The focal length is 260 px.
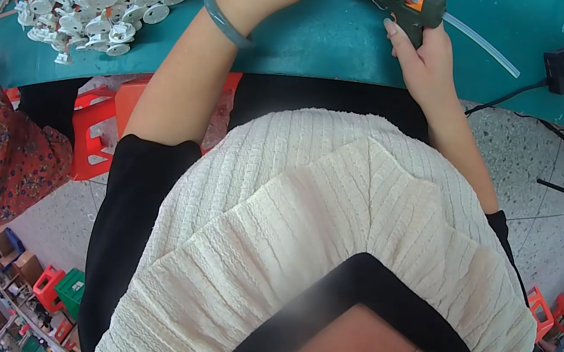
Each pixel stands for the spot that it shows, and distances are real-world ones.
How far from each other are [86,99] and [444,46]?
4.701ft

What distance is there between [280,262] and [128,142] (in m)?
0.201

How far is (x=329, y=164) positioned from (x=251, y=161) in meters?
0.058

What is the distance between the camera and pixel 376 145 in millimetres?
207

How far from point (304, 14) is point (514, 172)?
136.7 cm

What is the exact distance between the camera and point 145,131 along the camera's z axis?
240 mm

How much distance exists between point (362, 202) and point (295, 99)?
295 mm

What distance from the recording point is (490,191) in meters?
0.273

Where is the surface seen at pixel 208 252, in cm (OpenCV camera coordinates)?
(-4.6, 4.8, 15.5)

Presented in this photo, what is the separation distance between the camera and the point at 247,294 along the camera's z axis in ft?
0.471

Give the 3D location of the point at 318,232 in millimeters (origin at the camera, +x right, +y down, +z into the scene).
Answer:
(23, 36, 164)

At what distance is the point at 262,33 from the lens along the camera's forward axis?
0.300m

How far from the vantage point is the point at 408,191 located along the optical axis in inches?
7.41

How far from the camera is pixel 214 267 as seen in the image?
14.9cm

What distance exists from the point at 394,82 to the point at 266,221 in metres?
0.258

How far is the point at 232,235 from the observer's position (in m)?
0.164

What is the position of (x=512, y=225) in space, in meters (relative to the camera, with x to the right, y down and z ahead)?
(1.284, 0.327, 1.034)

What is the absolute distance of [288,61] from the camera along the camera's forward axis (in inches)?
12.24
